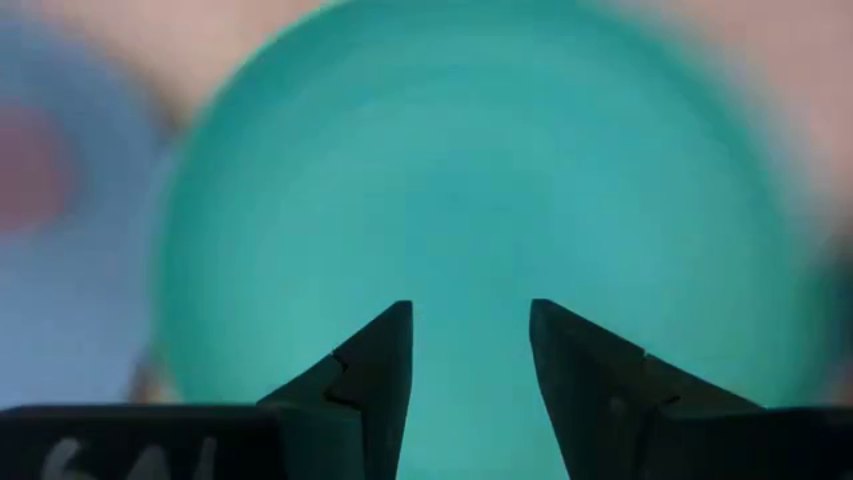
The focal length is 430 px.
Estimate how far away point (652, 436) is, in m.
0.06
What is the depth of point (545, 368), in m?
0.09
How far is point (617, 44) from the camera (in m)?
0.18
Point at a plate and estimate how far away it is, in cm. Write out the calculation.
Position in the image: (467, 175)
Edges: (163, 239), (803, 239)
Span in the image = 803 - 163 = 640 px
Physical span ≈ 29.9 cm
Depth = focal length * physical span / span in the image = 430 * 29.9 / 640 = 20.1 cm
